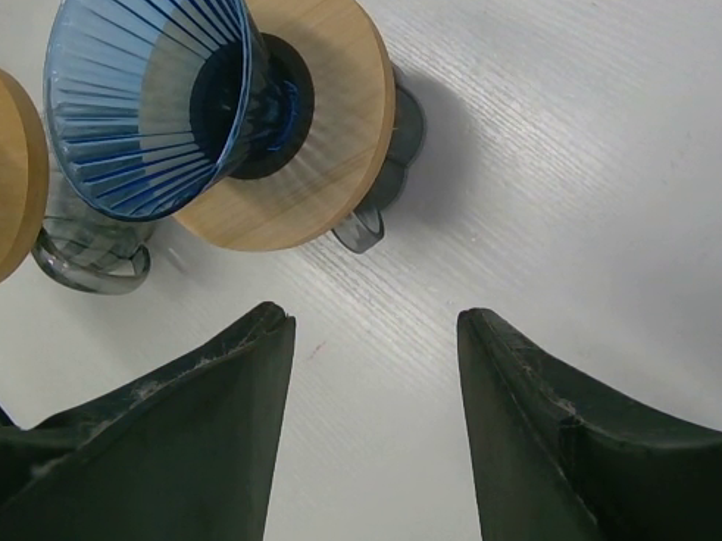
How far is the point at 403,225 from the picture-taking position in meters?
0.313

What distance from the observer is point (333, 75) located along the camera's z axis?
0.224 meters

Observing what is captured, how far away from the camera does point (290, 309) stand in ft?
1.129

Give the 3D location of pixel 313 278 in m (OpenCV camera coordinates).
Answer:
(-0.027, 0.004, 0.337)

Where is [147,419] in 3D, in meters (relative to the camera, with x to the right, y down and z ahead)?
(-0.027, 0.019, 0.074)

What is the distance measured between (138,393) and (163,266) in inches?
12.10

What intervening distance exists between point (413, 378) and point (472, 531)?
0.085m

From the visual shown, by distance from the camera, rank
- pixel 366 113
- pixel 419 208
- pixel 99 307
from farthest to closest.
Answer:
pixel 99 307
pixel 419 208
pixel 366 113

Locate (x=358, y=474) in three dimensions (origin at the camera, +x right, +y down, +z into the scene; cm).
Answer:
(-0.1, 11.5, 33.3)

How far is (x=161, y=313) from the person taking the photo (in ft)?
1.255

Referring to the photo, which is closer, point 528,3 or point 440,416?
point 528,3

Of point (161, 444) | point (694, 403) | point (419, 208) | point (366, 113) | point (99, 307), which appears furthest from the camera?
point (99, 307)

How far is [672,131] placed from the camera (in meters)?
0.259

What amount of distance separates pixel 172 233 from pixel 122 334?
8.1cm

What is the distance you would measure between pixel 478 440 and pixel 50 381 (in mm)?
396

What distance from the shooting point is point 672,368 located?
0.266 meters

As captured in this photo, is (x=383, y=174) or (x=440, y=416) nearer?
(x=383, y=174)

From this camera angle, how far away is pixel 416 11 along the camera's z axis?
0.996 ft

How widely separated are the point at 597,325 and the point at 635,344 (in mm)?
19

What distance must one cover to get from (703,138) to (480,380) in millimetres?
206

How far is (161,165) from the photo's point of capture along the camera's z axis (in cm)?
23.2

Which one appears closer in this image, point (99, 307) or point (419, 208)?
point (419, 208)

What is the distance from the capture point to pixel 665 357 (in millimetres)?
267
